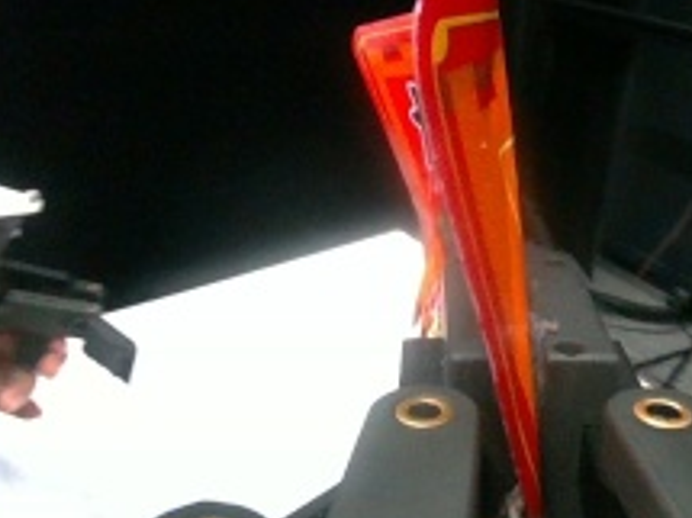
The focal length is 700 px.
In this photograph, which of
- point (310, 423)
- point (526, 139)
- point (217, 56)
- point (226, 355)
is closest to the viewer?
point (310, 423)

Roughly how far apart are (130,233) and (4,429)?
0.781 metres

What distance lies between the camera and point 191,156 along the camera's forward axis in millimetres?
1343

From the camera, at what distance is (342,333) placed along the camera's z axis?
2.239 feet

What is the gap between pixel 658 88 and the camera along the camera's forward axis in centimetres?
145.8

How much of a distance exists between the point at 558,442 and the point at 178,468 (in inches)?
19.71

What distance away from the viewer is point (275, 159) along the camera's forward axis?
1.445 metres

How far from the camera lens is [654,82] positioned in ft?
4.758

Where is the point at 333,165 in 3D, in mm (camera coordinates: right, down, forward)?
(-22, -201, 1529)

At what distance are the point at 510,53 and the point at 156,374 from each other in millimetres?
1222

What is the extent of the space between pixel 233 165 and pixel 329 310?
748 mm

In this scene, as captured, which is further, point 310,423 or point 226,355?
point 226,355

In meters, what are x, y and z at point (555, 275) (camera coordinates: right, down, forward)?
(0.030, 0.002, 0.098)

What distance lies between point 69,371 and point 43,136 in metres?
0.663

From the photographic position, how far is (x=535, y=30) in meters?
1.527

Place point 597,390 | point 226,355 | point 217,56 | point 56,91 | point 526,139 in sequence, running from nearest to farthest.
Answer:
point 597,390
point 226,355
point 56,91
point 217,56
point 526,139

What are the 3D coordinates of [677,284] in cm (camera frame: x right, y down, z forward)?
(85.5, 6.6, 170.8)

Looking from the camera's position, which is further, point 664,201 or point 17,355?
point 664,201

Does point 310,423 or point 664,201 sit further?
point 664,201

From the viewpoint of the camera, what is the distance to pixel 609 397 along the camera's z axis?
0.251ft

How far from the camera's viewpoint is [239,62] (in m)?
1.322

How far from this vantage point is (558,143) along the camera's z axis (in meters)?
1.656
